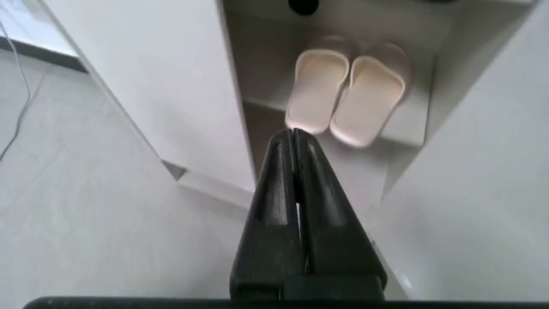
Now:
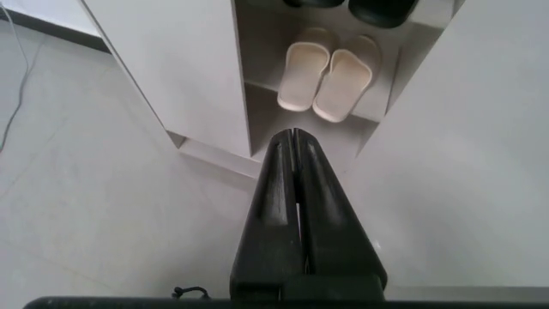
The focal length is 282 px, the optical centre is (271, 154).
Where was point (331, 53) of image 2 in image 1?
[351, 61]
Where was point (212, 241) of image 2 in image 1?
[211, 292]
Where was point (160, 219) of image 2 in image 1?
[153, 263]
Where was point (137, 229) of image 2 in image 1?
[125, 275]
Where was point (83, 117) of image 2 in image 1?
[79, 146]
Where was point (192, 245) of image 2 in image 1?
[187, 296]
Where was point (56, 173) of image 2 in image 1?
[43, 209]
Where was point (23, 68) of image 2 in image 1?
[26, 97]
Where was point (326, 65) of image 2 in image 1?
[345, 76]
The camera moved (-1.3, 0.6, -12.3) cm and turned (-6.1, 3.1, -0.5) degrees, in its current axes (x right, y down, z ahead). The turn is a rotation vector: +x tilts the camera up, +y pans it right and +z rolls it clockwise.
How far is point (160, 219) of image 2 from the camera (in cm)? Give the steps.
Same point in image 1: (153, 263)
Lens distortion: small
With the camera's turn undone = (153, 263) rotated by (6.1, -3.1, 0.5) degrees = (138, 231)
Parallax in x = 138 - 160 = -22 px
Pixels from centre = 138 - 271 = -133 px
Depth = (focal length * move right - pixels from centre * move ahead) / parallax = (282 * (-1.3) - (-133) * (-12.3)) / (-22) = (-366.6 - 1635.9) / (-22) = -2002.5 / (-22) = 91.0 cm
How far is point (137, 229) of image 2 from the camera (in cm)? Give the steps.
Same point in image 1: (125, 275)
Lens distortion: small
With the camera's turn undone = (125, 275) rotated by (6.1, -3.1, 0.5) degrees = (110, 243)
Parallax in x = 110 - 137 = -27 px
Pixels from centre = 110 - 271 = -161 px
Depth = (focal length * move right - pixels from centre * move ahead) / parallax = (282 * (-1.3) - (-161) * (-12.3)) / (-27) = (-366.6 - 1980.3) / (-27) = -2346.9 / (-27) = 86.9 cm
